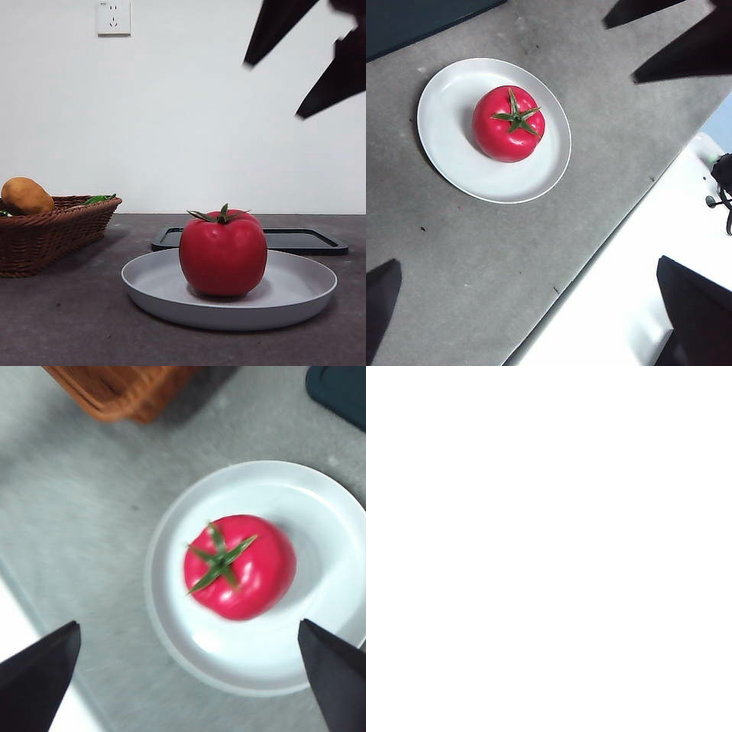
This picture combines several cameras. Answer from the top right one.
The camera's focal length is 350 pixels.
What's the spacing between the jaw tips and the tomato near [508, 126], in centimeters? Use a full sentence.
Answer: The gap from the gripper tips to the tomato near [508, 126] is around 26.0 centimeters.
